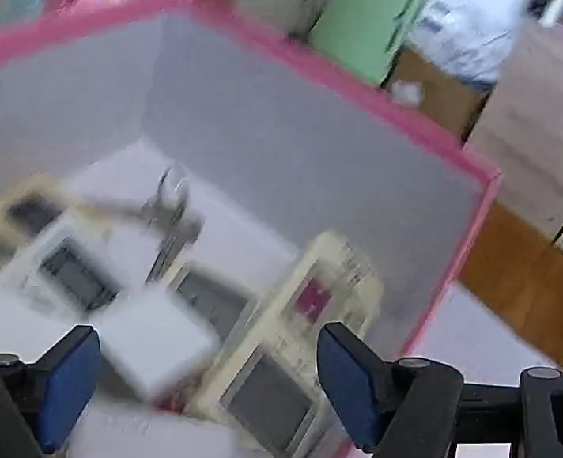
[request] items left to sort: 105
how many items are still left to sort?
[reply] there are 105 items left to sort.
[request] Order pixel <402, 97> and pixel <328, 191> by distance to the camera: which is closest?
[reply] pixel <328, 191>
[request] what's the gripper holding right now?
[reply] nothing
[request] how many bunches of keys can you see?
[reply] just one
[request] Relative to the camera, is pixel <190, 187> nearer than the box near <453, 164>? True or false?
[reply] false
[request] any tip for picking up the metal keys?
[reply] pinch them gently from above
